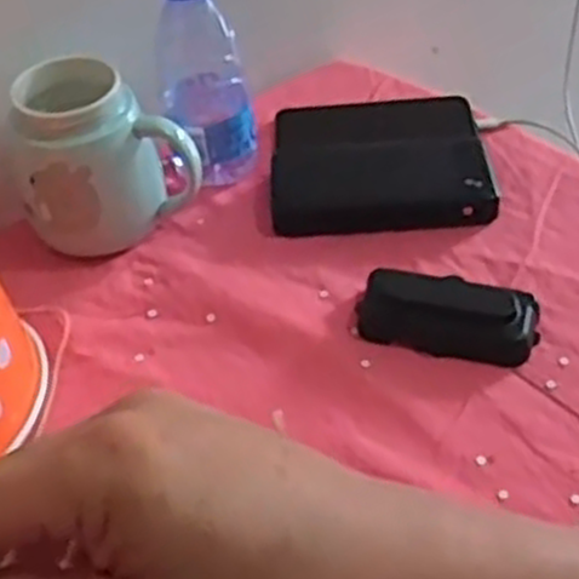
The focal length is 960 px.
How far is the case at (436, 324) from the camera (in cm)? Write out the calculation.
Edges: (357, 301), (539, 333)
True size ≈ 11.3 cm
Apparent size = √((539 - 357)² + (333 - 301)²) = 185 px
Distance from the camera = focal length × true size / apparent size = 960 × 11.3 / 185 = 58.6 cm
